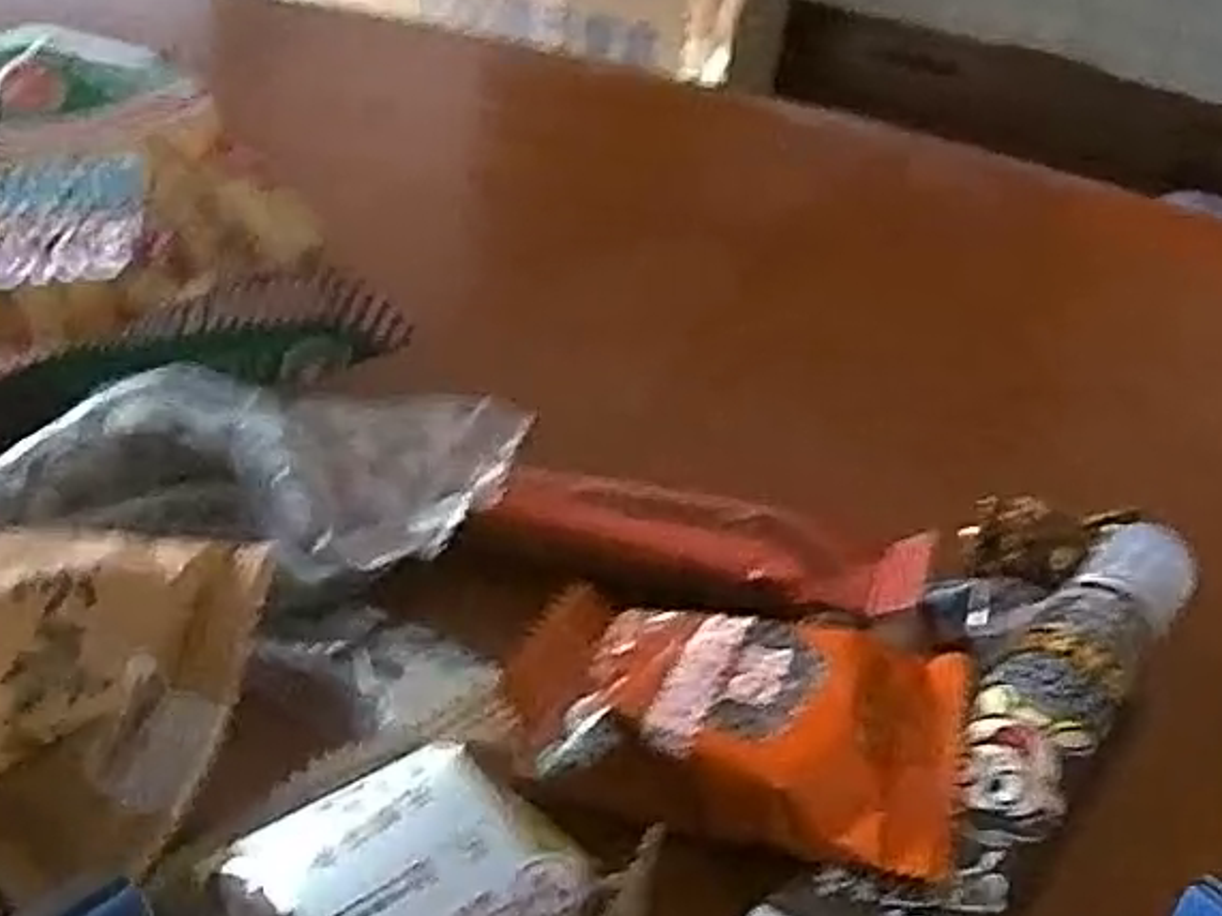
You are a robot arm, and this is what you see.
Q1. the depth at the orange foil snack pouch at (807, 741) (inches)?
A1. It's about 10.1in away.

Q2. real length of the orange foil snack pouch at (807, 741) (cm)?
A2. I'd put the orange foil snack pouch at (807, 741) at 8.0cm.

